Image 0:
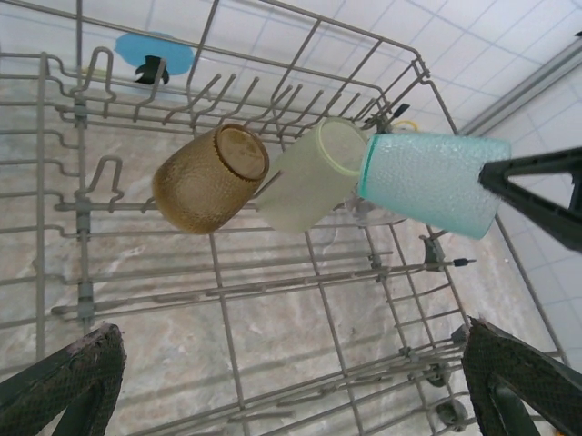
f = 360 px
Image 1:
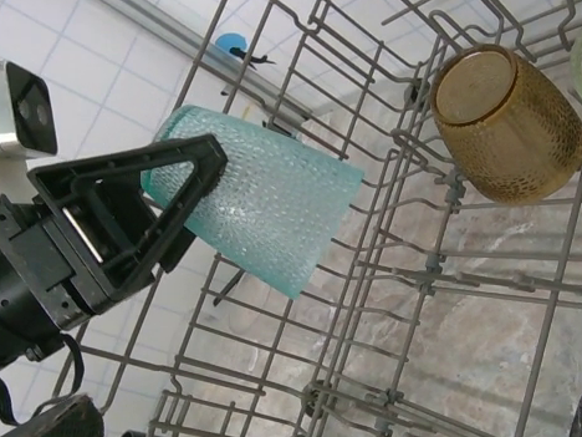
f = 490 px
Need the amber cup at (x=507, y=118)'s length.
98 millimetres
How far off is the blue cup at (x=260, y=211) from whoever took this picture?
229 millimetres
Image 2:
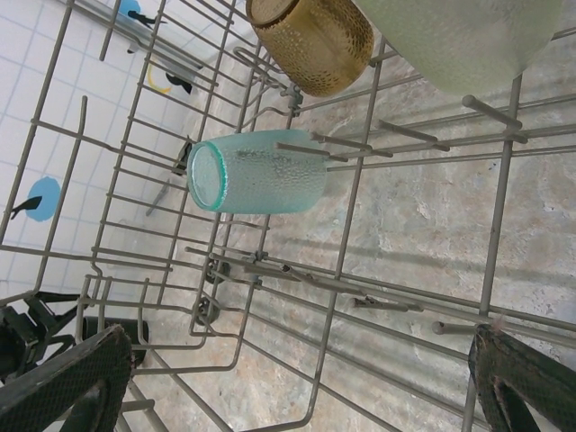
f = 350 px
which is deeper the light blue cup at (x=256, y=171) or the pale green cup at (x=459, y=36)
the light blue cup
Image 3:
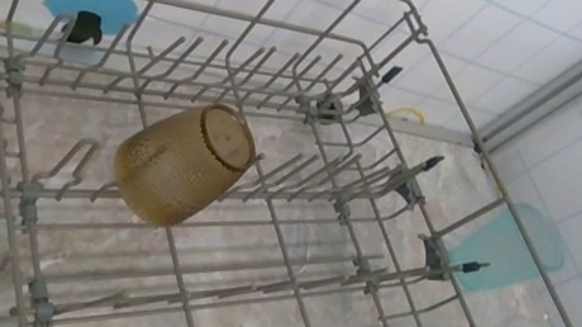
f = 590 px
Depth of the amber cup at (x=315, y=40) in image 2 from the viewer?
237 millimetres
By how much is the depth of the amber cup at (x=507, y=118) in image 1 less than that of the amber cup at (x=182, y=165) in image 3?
123 millimetres
